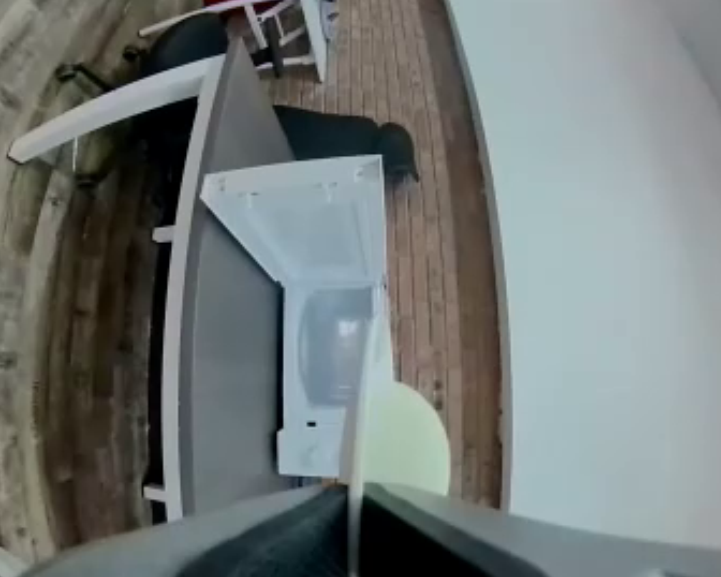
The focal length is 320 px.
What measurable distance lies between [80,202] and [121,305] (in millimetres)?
413

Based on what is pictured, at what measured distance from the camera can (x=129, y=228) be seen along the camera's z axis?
115.8cm

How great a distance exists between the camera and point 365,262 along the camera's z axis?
642 mm

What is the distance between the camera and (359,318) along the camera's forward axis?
759mm

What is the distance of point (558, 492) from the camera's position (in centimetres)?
88.7

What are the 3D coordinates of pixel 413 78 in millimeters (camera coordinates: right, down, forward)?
(265, -1079, 1526)

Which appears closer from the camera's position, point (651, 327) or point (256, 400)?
point (256, 400)

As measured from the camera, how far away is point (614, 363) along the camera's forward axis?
981 millimetres

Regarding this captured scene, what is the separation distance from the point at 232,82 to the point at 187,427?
603 millimetres

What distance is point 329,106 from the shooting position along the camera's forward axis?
4.948 ft

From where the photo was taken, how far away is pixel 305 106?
1518 millimetres

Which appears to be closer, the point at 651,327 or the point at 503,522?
the point at 503,522

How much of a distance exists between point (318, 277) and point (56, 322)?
0.891 meters

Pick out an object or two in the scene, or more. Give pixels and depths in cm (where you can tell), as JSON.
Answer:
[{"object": "dish", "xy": [363, 408]}, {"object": "microwave", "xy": [325, 312], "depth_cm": 76.5}]

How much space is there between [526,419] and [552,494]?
0.980 ft

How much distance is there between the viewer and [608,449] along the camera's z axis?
0.906m

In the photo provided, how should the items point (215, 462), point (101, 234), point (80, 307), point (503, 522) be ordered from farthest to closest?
1. point (101, 234)
2. point (80, 307)
3. point (215, 462)
4. point (503, 522)

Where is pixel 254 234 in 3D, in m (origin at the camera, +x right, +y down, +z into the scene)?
(-0.177, -0.092, 0.529)
